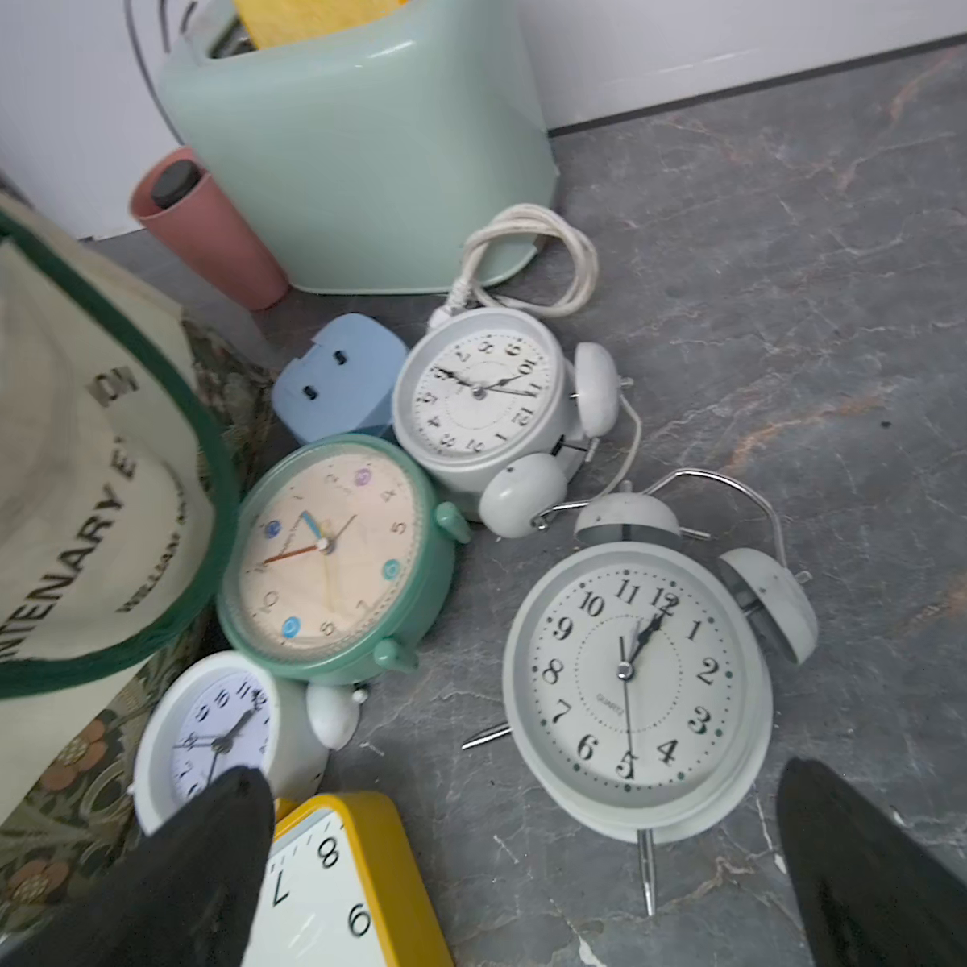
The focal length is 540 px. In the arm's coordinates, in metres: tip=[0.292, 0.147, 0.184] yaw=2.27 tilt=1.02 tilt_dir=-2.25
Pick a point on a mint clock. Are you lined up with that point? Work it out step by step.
Mint clock: pixel (338, 575)
Spot straight below the gripper: (631, 805)
Offset right in the picture ≈ -0.142 m
Offset up in the picture ≈ 0.097 m
Picture right, in the arm's axes = (cos(yaw), sin(yaw)) = (cos(2.27), sin(2.27)) = (-0.644, 0.765)
Picture up, in the arm's axes = (-sin(yaw), cos(yaw)) = (-0.765, -0.644)
Move = offset right × picture right + offset up × picture up = -0.142 × (-0.644, 0.765) + 0.097 × (-0.765, -0.644) = (0.017, -0.171) m
Goal = tip + move = (0.292, 0.147) + (0.017, -0.171) = (0.309, -0.024) m
Length of the move = √(0.017² + (-0.171)²) = 0.172 m
Lined up (within 0.02 m)? 0.172 ≥ 0.02, so no
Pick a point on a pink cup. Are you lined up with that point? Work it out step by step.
Pink cup: pixel (204, 230)
Spot straight below the gripper: (631, 805)
Offset right in the picture ≈ -0.277 m
Offset up in the picture ≈ 0.348 m
Picture right, in the arm's axes = (cos(yaw), sin(yaw)) = (cos(2.27), sin(2.27)) = (-0.644, 0.765)
Picture up, in the arm's axes = (-sin(yaw), cos(yaw)) = (-0.765, -0.644)
Move = offset right × picture right + offset up × picture up = -0.277 × (-0.644, 0.765) + 0.348 × (-0.765, -0.644) = (-0.088, -0.436) m
Goal = tip + move = (0.292, 0.147) + (-0.088, -0.436) = (0.204, -0.289) m
Length of the move = √((-0.088)² + (-0.436)²) = 0.445 m
Lined up (within 0.02 m)? 0.445 ≥ 0.02, so no
